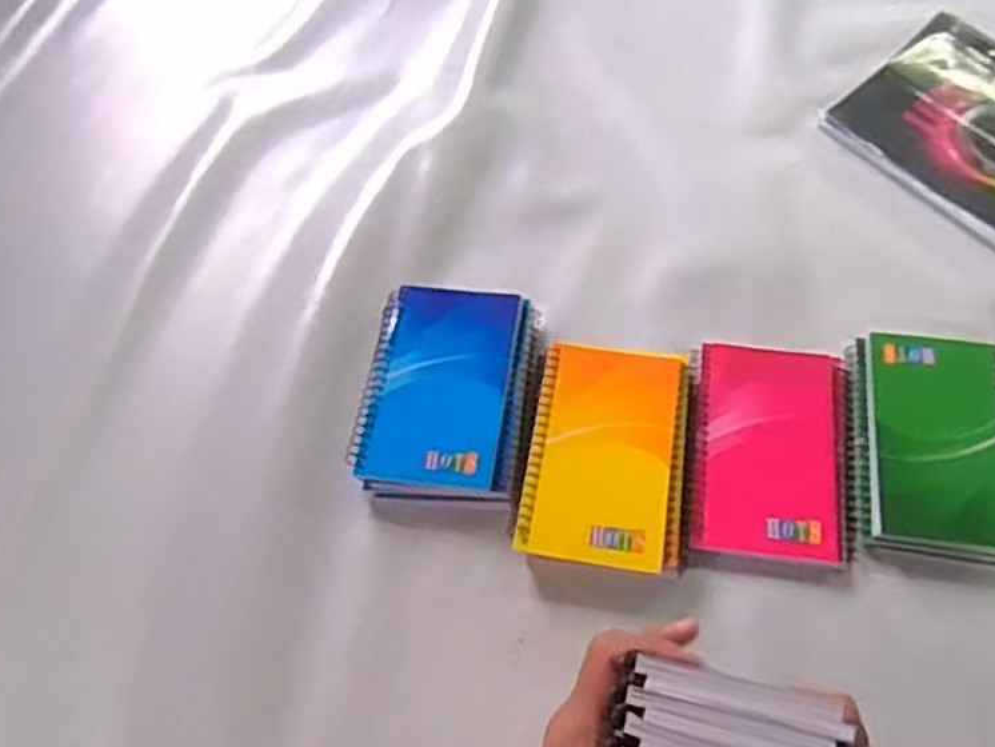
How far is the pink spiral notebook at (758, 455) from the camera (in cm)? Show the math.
Edges: (766, 349), (766, 561)
Actual size ≈ 12.7 cm
Apparent size = 561 - 349 = 212 px
Focal length ≈ 910 px
Distance from the camera = focal length · actual size / apparent size = 910 · 12.7 / 212 = 54.5 cm
